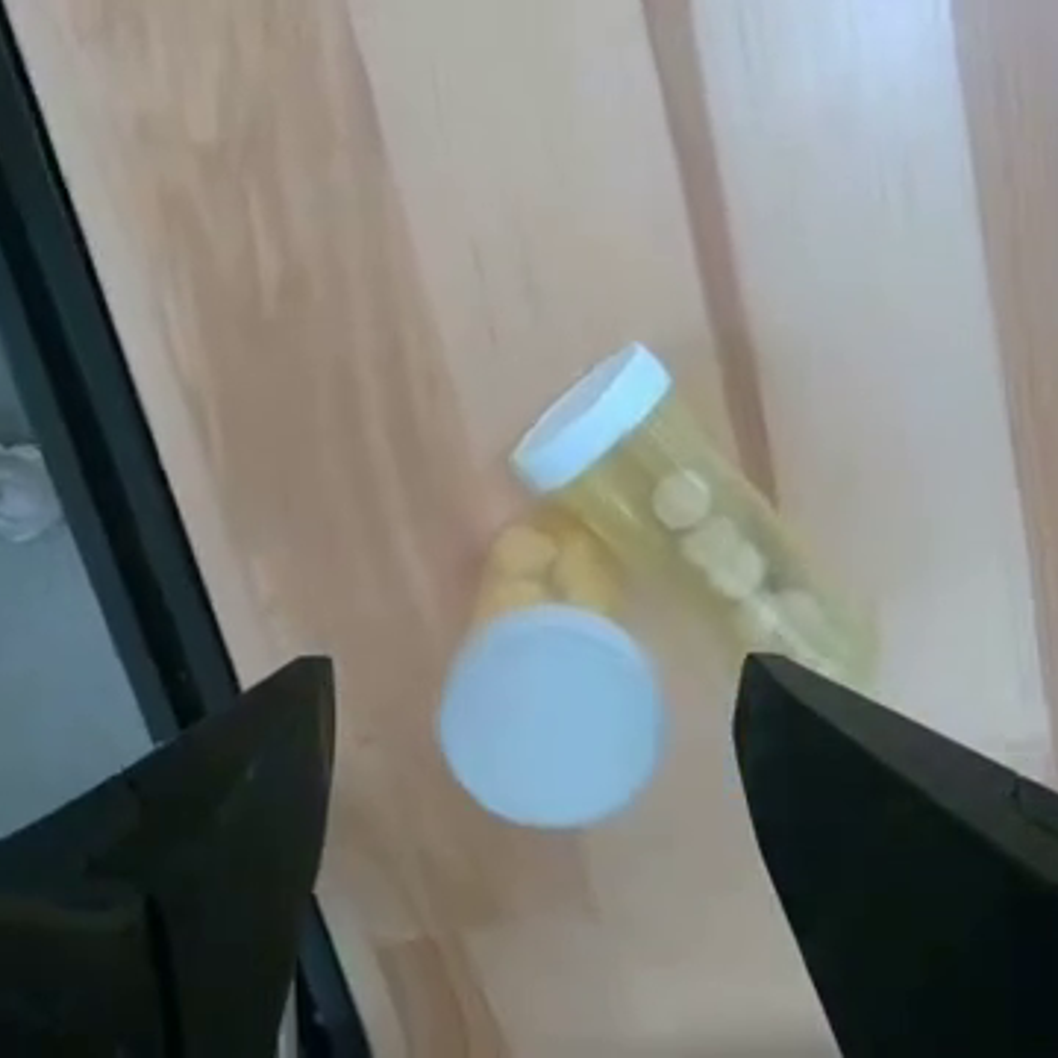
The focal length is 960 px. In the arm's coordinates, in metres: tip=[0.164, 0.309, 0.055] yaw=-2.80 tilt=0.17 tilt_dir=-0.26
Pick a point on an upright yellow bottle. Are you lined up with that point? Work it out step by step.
Upright yellow bottle: pixel (551, 715)
Spot straight below the gripper: (541, 694)
Error right in the picture ≈ 0.001 m
Error up in the picture ≈ -0.003 m
Picture right, in the arm's axes = (cos(yaw), sin(yaw)) = (cos(-2.80), sin(-2.80)) = (-0.942, -0.335)
Picture up, in the arm's axes = (-sin(yaw), cos(yaw)) = (0.335, -0.942)
Move = error right × picture right + error up × picture up = 0.001 × (-0.942, -0.335) + (-0.003) × (0.335, -0.942) = (-0.002, 0.002) m
New position = tip + move = (0.164, 0.309) + (-0.002, 0.002) = (0.162, 0.311) m
Length of the move = √((-0.002)² + 0.002²) = 0.003 m
Lined up (within 0.02 m)? 0.003 < 0.02, so yes
